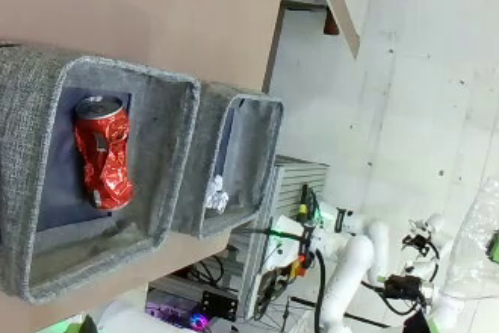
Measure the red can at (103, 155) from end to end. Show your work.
Real size: about 12.7 cm
Opposite edges: (99, 96), (107, 209)
Apparent size = sqrt((107 - 99)^2 + (209 - 96)^2) = 113 px
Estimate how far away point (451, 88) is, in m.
3.366
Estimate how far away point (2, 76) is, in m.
0.420
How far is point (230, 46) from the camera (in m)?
0.916
